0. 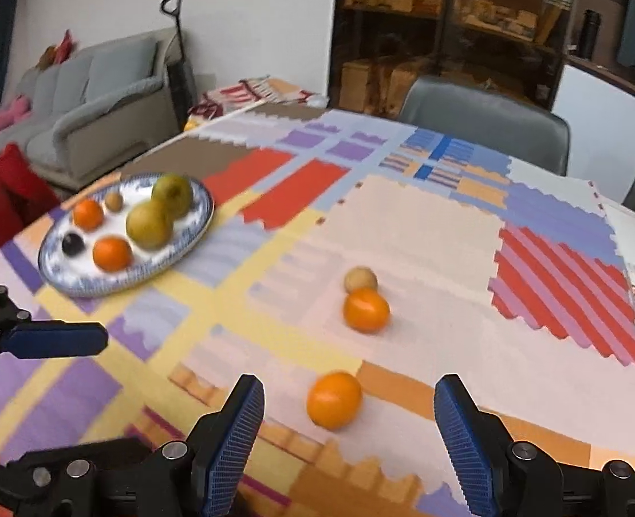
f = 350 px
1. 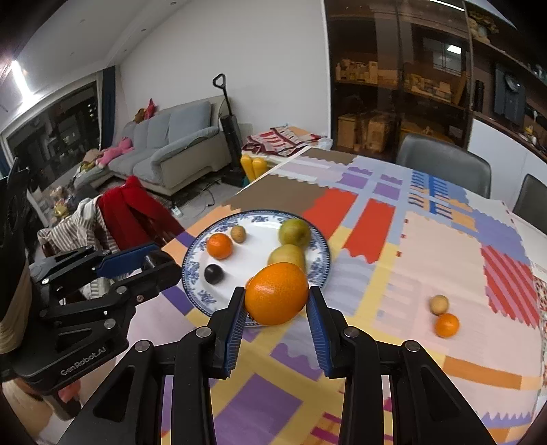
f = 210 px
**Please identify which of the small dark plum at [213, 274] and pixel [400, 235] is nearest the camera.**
small dark plum at [213, 274]

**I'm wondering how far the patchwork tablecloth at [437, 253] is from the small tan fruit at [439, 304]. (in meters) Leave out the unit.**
0.122

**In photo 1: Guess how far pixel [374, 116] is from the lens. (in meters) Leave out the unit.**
1.080

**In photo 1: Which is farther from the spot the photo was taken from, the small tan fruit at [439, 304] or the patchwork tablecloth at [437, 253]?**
patchwork tablecloth

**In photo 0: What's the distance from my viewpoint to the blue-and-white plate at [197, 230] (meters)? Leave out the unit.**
0.342

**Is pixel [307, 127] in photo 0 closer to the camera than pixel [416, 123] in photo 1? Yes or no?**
yes

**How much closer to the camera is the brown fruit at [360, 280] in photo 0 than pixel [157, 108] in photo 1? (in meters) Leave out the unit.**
2.159

